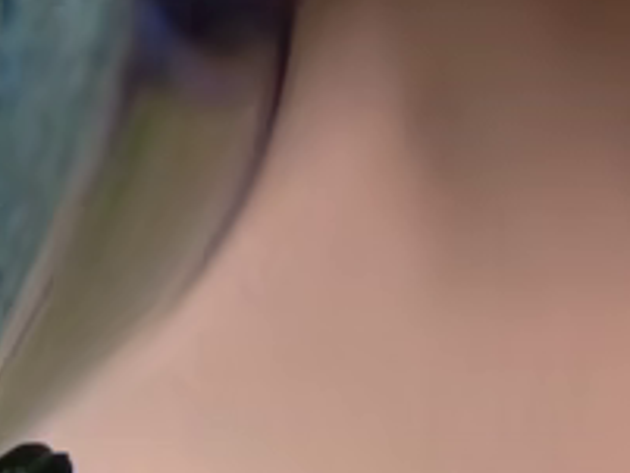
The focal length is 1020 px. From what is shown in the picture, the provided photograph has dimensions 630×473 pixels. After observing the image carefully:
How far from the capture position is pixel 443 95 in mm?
174

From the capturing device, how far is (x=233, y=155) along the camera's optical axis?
17.8cm

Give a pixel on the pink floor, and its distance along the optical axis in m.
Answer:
(496,202), 0.176 m

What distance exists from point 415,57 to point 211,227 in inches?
1.82

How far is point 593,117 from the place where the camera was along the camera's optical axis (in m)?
0.172

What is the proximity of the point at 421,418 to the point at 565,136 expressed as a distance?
0.056 metres

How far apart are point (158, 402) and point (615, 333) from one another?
82mm

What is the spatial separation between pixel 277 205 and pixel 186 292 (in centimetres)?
2.3

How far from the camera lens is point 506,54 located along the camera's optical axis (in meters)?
0.172

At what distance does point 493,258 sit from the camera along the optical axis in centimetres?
17.7

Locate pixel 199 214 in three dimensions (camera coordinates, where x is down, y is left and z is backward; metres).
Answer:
(-0.004, 0.020, -0.180)

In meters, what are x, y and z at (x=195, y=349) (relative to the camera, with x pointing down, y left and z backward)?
(0.020, 0.021, -0.185)

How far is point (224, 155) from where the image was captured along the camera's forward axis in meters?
0.178

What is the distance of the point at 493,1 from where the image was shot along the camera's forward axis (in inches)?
6.72

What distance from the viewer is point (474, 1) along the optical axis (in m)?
0.171
